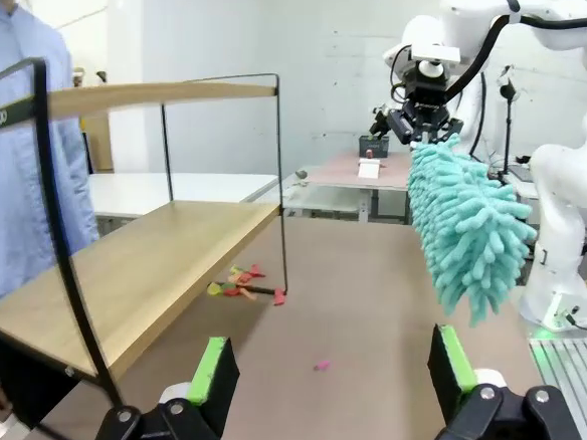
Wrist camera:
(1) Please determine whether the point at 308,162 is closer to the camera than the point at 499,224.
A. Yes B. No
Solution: B
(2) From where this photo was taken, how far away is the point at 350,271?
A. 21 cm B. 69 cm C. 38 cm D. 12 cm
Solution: B
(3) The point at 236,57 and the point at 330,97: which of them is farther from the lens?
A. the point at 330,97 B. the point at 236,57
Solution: A
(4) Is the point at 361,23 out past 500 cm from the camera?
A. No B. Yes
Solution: A
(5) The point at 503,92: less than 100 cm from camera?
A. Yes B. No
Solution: B
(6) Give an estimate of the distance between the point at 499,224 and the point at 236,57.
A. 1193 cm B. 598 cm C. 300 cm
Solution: C
